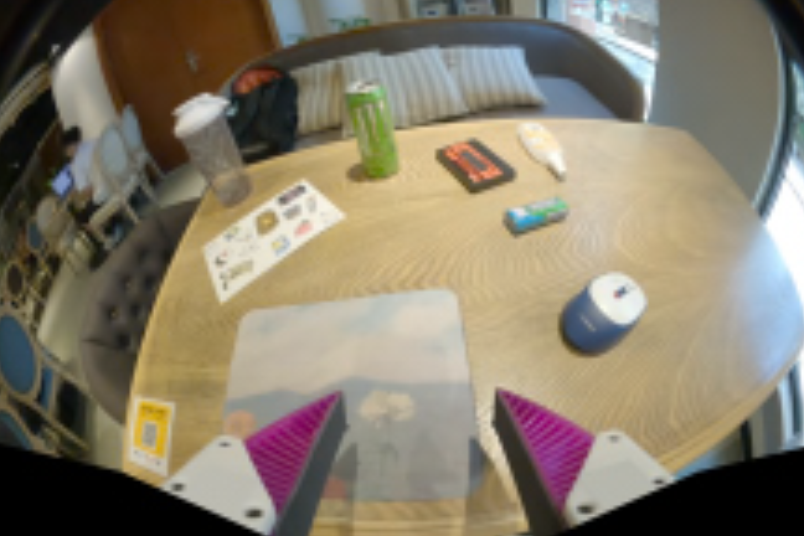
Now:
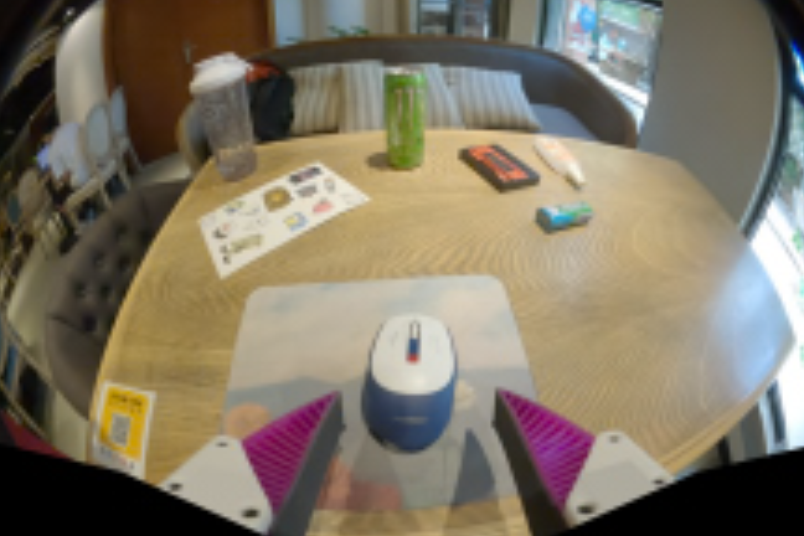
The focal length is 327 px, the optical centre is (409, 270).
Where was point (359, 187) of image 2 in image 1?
[336, 205]
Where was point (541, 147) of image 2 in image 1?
[524, 134]
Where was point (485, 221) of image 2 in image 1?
[451, 229]
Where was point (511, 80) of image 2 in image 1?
[512, 54]
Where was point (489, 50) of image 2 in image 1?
[487, 26]
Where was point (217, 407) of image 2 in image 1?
[219, 414]
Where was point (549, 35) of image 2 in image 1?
[551, 3]
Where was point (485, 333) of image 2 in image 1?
[433, 348]
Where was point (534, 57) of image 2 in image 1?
[534, 29]
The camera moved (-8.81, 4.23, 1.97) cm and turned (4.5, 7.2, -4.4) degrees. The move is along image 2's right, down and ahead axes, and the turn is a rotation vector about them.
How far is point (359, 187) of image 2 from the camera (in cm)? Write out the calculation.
Match in image 1: (336, 205)
Lens distortion: small
Corrected for the turn = (336, 205) rotated by (-4.5, -7.2, 4.4) degrees = (297, 222)
Disparity in x = 297 − 359 = -62 px
Pixels from centre = 297 − 409 = -112 px
Depth = (focal length × move right − pixels from centre × move ahead) ÷ disparity = (327 × (-8.81) − (-112) × 1.97) ÷ (-62) = (-2880.87 − (-220.64)) ÷ (-62) = -2660.23 ÷ (-62) = 42.9 cm
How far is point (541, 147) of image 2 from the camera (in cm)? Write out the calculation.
Match in image 1: (524, 134)
Lens distortion: too large to triangulate
Estimated depth ≈ 51.7 cm
